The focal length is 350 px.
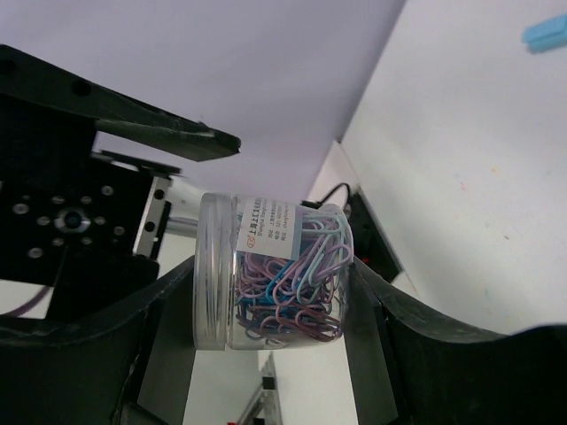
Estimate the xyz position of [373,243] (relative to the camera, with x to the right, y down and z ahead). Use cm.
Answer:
(13.2, 4.2, 52.3)

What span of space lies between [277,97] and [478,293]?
0.511m

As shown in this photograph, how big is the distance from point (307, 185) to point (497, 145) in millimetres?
508

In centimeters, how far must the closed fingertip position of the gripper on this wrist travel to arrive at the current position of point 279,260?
3.8

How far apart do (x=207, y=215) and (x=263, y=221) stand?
0.019m

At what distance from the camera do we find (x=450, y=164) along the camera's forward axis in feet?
1.331

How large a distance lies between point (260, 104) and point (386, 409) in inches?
26.55

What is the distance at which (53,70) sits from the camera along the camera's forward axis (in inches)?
6.15

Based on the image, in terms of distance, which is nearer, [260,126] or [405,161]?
[405,161]

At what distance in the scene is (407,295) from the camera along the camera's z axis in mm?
97

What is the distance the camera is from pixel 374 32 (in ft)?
2.082

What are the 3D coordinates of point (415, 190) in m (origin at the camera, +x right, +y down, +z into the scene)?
(0.171, -0.032, 0.460)

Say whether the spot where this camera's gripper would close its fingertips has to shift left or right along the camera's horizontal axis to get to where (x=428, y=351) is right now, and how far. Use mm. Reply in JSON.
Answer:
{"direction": "right", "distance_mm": 27}

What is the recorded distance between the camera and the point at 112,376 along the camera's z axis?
0.214ft

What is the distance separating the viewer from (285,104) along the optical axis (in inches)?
27.53

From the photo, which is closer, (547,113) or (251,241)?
(251,241)

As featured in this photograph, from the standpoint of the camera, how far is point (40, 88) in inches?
6.12

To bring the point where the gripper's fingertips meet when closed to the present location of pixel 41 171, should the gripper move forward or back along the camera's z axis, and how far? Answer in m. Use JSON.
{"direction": "forward", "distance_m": 0.020}

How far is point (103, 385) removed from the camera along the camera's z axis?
6.2cm

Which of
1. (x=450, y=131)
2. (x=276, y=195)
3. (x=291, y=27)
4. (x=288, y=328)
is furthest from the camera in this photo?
(x=276, y=195)

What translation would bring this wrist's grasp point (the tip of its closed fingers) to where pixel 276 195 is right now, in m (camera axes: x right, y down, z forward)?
(-0.015, -0.067, 0.687)

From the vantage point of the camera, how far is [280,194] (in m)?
0.836

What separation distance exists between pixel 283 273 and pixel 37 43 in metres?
0.698

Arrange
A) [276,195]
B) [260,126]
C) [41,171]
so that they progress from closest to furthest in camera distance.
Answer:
[41,171] < [260,126] < [276,195]

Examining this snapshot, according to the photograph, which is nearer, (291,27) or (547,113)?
(547,113)

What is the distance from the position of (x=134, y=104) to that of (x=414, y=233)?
379 millimetres

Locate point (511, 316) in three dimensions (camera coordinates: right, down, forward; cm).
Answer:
(19.4, 8.7, 29.6)
